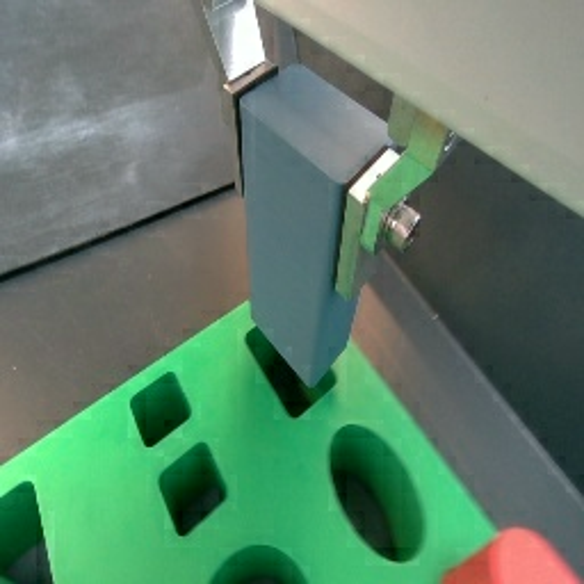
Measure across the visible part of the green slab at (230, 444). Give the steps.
Physical size: about 20.5 cm
Edge pixels: (37, 444), (430, 444)
Size in pixels = 430 - 37 = 393 px
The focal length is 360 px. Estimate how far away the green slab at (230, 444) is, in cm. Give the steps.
Depth = focal length * physical size / size in pixels = 360 * 20.5 / 393 = 18.8 cm
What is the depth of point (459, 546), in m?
0.166
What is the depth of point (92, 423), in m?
0.188
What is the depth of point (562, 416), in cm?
23.2
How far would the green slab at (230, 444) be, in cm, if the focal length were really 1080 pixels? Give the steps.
Depth = focal length * physical size / size in pixels = 1080 * 20.5 / 393 = 56.3 cm
